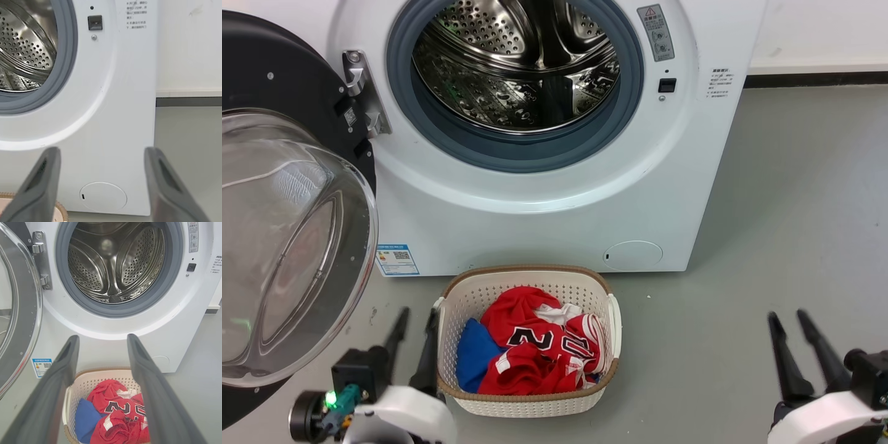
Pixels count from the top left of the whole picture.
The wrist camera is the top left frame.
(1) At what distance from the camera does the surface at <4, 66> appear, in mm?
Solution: around 865 mm
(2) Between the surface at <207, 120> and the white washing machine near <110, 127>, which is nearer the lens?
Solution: the white washing machine near <110, 127>
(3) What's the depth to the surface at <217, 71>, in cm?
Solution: around 104.8 cm
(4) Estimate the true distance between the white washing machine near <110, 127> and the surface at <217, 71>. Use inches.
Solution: around 27.2 in
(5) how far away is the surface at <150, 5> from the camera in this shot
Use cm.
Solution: around 39.9 cm
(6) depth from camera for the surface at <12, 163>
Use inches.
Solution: around 23.2 in
